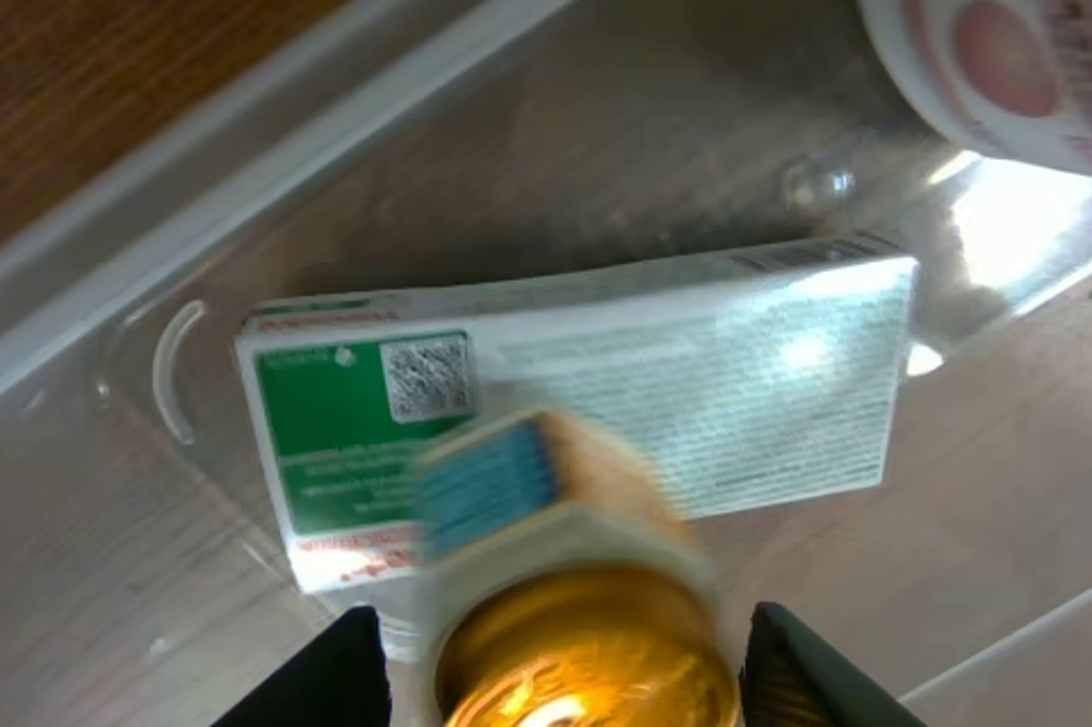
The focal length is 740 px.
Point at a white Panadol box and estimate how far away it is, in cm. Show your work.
Location: (723, 354)
Endpoints: (261, 451), (904, 359)
Apparent size = √((904 − 261)² + (451 − 359)²) = 650 px
True size ≈ 11.9 cm
Distance from the camera = focal length × true size / apparent size = 740 × 11.9 / 650 = 13.5 cm
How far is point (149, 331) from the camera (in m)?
0.145
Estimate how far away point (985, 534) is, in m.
0.207
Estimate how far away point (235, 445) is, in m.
0.158
